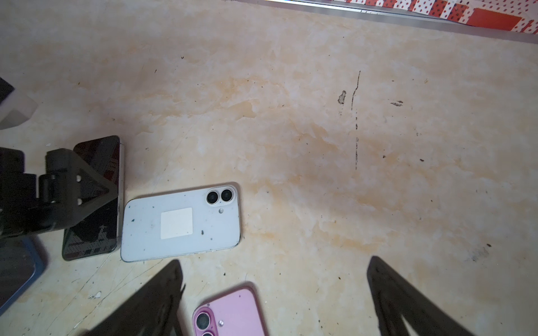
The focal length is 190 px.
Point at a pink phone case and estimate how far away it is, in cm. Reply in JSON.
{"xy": [232, 312], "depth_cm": 20.3}
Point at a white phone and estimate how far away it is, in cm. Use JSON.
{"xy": [187, 222], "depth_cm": 23.0}
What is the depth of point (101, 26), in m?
0.34
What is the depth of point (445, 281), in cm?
20.4
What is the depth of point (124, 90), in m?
0.30
